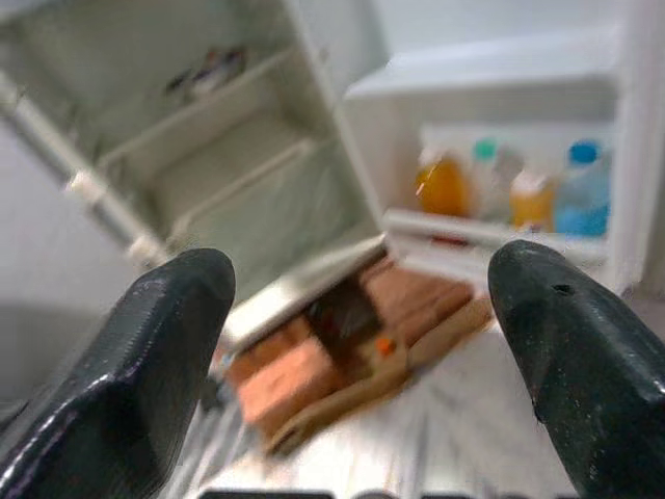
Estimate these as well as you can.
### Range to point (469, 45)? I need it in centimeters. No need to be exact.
48 centimeters

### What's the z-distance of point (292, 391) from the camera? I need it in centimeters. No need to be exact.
87 centimeters

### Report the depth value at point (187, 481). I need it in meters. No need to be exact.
0.97 meters

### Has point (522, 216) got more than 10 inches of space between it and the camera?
yes

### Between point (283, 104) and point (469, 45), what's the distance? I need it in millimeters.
507 millimeters

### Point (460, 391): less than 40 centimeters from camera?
no

